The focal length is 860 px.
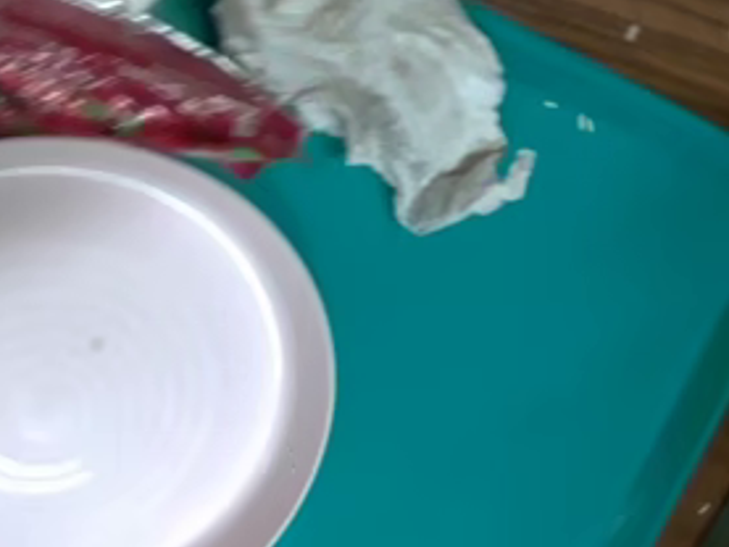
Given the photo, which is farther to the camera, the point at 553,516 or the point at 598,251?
the point at 553,516

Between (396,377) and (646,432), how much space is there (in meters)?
0.147

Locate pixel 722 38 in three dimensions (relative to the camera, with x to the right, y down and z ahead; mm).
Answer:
(141, -93, 346)

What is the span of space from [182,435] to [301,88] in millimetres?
127

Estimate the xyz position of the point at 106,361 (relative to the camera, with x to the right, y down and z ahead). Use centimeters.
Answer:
(-8.3, 2.9, 27.2)

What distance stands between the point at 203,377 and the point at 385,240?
8.0 cm

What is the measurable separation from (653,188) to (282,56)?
0.614 feet

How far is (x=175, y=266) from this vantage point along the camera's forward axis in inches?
10.54

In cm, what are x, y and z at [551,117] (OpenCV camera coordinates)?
(6.8, -5.8, 31.9)

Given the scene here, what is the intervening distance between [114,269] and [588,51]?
18.9 centimetres

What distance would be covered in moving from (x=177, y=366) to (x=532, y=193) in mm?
148

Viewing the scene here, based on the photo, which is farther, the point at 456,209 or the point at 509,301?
the point at 509,301

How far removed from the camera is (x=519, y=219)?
33.1 centimetres

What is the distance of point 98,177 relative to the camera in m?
0.240

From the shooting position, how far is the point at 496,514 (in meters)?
0.384

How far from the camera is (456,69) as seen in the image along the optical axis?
0.836 ft

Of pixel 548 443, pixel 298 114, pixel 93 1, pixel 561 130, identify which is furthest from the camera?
pixel 548 443

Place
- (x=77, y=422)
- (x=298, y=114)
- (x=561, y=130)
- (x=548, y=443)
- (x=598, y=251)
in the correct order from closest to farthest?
(x=298, y=114)
(x=77, y=422)
(x=561, y=130)
(x=598, y=251)
(x=548, y=443)

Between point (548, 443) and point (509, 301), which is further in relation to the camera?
point (548, 443)

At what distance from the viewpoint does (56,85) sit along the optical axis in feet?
0.698

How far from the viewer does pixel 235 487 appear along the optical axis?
308mm

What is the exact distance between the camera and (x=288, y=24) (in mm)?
223

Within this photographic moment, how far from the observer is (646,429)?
40.8 cm
